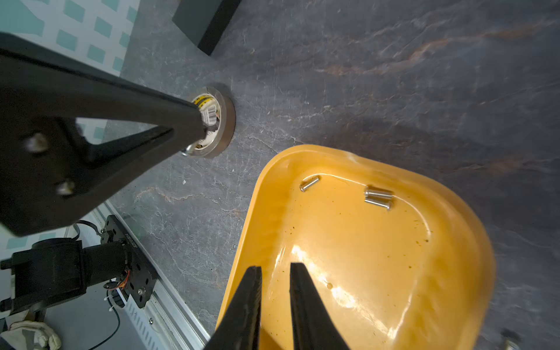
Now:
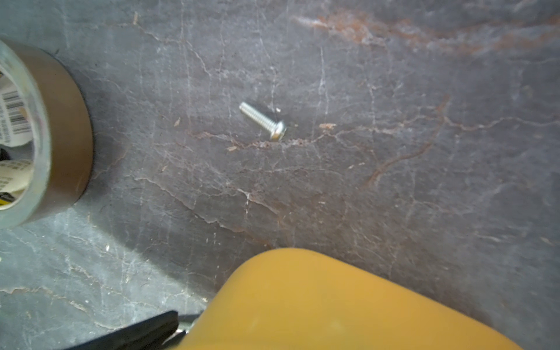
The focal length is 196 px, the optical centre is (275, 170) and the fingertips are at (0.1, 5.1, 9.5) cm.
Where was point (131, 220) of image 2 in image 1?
[245, 156]
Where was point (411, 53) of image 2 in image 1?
[357, 76]
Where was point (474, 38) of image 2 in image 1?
[380, 68]
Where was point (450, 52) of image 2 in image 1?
[371, 74]
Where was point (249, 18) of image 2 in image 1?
[298, 72]
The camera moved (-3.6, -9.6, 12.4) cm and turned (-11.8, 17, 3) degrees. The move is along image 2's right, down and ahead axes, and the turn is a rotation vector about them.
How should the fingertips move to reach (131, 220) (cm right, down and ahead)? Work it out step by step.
Same point in image 1: (245, 156)
Lens distortion: small
With the camera's turn undone = (245, 156) rotated by (11.8, -17, -3) degrees = (176, 114)
Shift in y = 114 - 220 = -106 px
Pixels from centre = 114 - 170 = -56 px
Depth = (focal length * move down - pixels from centre * move ahead) / shift = (196 * (-9.6) - (-56) * 12.4) / (-106) = (-1881.6 - (-694.4)) / (-106) = -1187.2 / (-106) = 11.2 cm
Right of the camera: about -8.3 cm
Down from the camera: about 2.7 cm
Offset = (right, down, depth) - fingertips = (-8.3, 2.7, 11.2) - (0.1, 5.1, 9.5) = (-8.4, -2.4, 1.7) cm
Between the fingers? no
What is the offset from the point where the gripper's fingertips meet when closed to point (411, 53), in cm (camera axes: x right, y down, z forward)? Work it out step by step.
Same point in image 1: (357, 76)
Lens distortion: small
With the camera's turn undone = (357, 76) rotated by (11.8, -17, -3) degrees = (294, 27)
Shift in x = 294 - 411 = -117 px
Pixels from centre = 294 - 275 = 19 px
Depth = (focal length * move right - pixels from centre * move ahead) / shift = (196 * (-3.6) - 19 * 12.4) / (-117) = (-705.6 - 235.6) / (-117) = -941.2 / (-117) = 8.0 cm
Right of the camera: about 5.6 cm
Down from the camera: about -4.5 cm
Offset = (right, down, depth) - fingertips = (5.6, -4.5, 8.0) - (0.1, 5.1, 9.5) = (5.5, -9.6, -1.5) cm
Between the fingers? no
